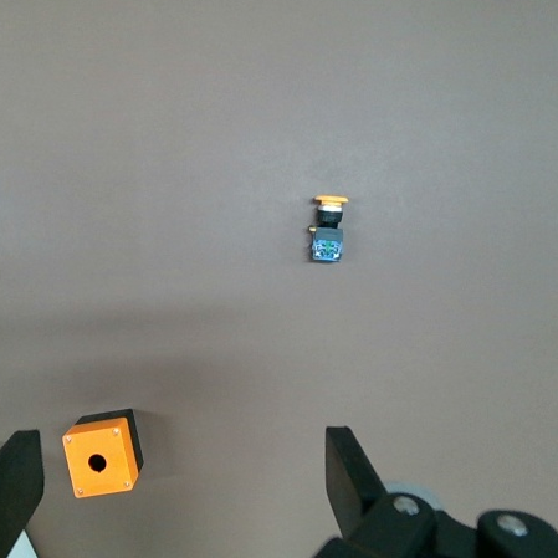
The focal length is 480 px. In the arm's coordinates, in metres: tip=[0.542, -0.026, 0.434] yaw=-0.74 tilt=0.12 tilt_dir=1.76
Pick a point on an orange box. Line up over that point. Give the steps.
Orange box: at (101, 445)
Where the gripper would land: (238, 294)
Error right in the picture ≈ -0.159 m
Error up in the picture ≈ -0.171 m
Picture right, in the arm's axes = (cos(yaw), sin(yaw)) = (cos(-0.74), sin(-0.74)) = (0.738, -0.674)
Picture up, in the arm's axes = (-sin(yaw), cos(yaw)) = (0.674, 0.738)
Move = error right × picture right + error up × picture up = -0.159 × (0.738, -0.674) + (-0.171) × (0.674, 0.738) = (-0.233, -0.019) m
Goal = tip + move = (0.542, -0.026) + (-0.233, -0.019) = (0.309, -0.045) m
Length of the move = √((-0.233)² + (-0.019)²) = 0.234 m
Lined up to begin with (within 0.02 m)? 0.234 ≥ 0.02, so no
